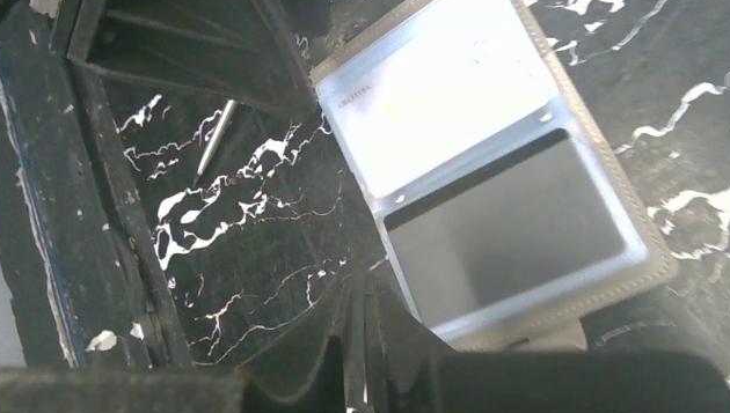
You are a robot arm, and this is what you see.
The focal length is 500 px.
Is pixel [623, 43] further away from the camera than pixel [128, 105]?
no
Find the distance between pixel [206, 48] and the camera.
about 6.6 inches
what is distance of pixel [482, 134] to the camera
about 8.3 inches
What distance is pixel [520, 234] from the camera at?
about 7.9 inches
